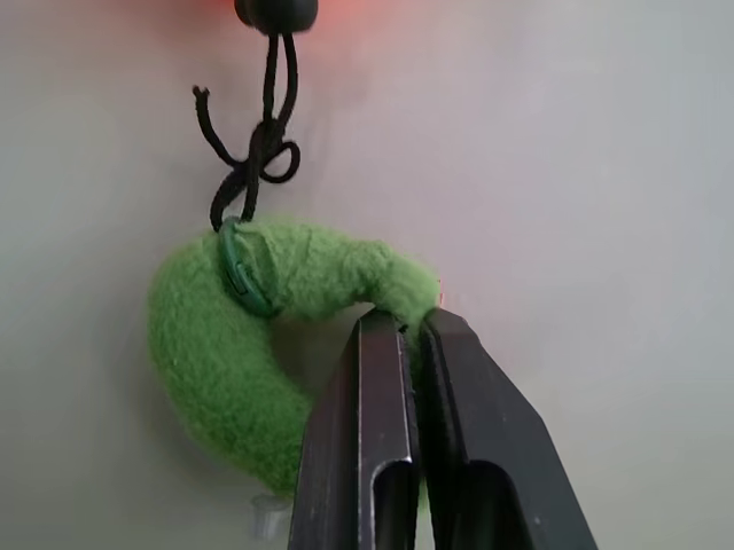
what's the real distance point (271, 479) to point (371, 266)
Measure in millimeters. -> It comes to 46 mm.
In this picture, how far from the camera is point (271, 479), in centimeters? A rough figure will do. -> Depth: 9 cm.
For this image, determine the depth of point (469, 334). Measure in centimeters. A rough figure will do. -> The camera is 8 cm from point (469, 334).
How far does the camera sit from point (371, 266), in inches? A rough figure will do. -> 4 in or so.
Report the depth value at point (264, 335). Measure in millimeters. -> Somewhere near 95 mm.
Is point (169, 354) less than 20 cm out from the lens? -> Yes
